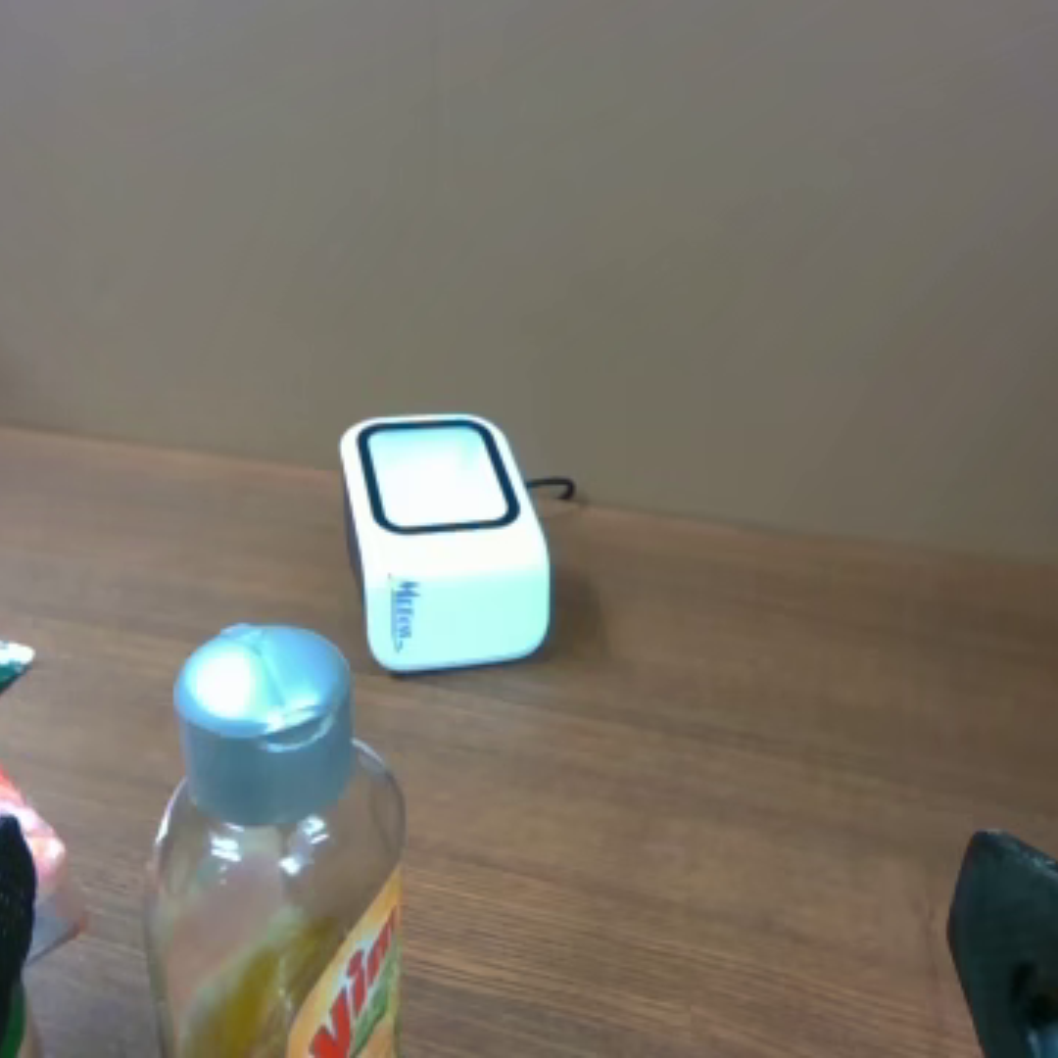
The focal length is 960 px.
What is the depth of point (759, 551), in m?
0.590
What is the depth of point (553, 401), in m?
0.623
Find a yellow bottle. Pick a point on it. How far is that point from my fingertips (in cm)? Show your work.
Where the fingertips would meet: pixel (490, 877), depth: about 9.5 cm
Yellow bottle: pixel (271, 900), depth: about 17.4 cm
Ahead = object depth - fingertip depth = 17.4 - 9.5 = 7.9 cm
Right of the fingertips: about -4.0 cm
Down from the fingertips: about 3.4 cm
Total distance = sqrt(ahead^2 + right^2 + down^2) = sqrt(7.9^2 + (-4.0)^2 + 3.4^2) = 9.5 cm
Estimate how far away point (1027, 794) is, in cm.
39.4
